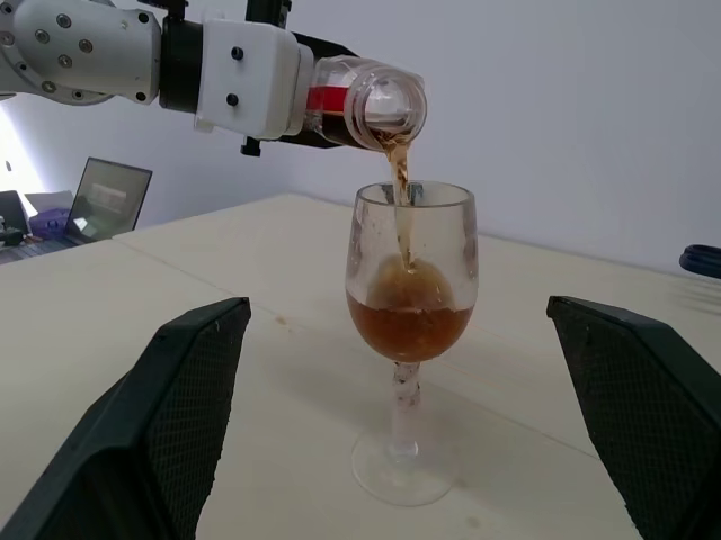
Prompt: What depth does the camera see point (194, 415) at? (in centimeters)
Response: 7.0 centimeters

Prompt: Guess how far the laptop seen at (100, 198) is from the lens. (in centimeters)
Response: 108.3 centimeters

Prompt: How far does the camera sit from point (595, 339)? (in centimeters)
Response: 8.4 centimeters

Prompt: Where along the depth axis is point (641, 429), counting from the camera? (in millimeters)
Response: 70 millimeters

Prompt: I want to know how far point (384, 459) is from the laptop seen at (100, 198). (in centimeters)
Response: 106.3 centimeters

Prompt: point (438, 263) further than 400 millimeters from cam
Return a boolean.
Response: false

